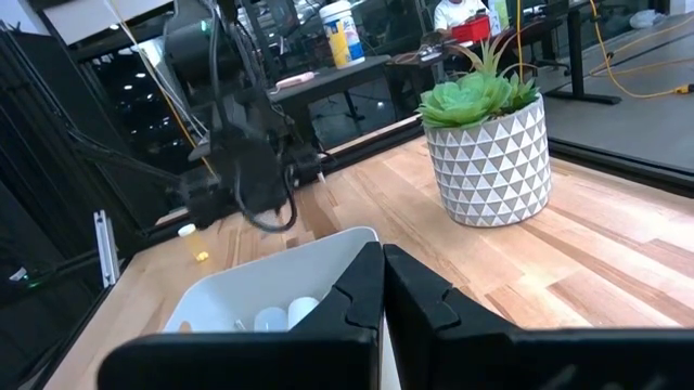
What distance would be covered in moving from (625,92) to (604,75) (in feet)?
2.06

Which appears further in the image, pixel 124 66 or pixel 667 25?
pixel 667 25

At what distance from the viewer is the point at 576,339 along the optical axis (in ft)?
0.11

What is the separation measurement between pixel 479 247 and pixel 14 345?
1.98 meters

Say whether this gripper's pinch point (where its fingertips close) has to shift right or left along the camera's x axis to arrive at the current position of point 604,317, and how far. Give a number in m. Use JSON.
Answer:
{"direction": "right", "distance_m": 0.184}

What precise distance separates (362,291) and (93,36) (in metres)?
4.15

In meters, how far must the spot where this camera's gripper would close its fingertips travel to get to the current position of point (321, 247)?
0.25

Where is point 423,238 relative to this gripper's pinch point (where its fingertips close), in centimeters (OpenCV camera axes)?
(8.0, 3.6, 33.2)

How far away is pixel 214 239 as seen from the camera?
2.177 feet

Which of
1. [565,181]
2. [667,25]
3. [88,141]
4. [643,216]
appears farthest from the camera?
[667,25]

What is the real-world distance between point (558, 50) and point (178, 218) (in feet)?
13.11

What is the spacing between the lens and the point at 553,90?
11.224ft

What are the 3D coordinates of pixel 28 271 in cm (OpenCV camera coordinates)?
(-67.2, 15.7, 72.1)

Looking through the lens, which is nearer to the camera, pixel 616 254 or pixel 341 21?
pixel 616 254

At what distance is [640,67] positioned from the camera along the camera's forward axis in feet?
10.95

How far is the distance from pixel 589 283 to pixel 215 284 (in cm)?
35.1

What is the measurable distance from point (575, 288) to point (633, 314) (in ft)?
0.14

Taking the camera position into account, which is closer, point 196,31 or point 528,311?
point 528,311

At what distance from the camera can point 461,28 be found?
2.61 m

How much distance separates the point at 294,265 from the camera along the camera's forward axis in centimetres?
35.8

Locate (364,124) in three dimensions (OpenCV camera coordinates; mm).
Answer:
(133, -726, 3544)

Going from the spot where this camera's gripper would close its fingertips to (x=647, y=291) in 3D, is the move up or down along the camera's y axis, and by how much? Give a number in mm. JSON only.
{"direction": "down", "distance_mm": 58}

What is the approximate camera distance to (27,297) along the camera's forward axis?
0.71 metres

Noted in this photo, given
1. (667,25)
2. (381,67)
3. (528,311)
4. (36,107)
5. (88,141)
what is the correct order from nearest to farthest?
1. (528,311)
2. (36,107)
3. (88,141)
4. (381,67)
5. (667,25)

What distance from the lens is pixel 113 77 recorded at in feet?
10.69

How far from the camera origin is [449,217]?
464 millimetres

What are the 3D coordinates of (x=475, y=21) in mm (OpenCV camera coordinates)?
(910, -1287, 2560)
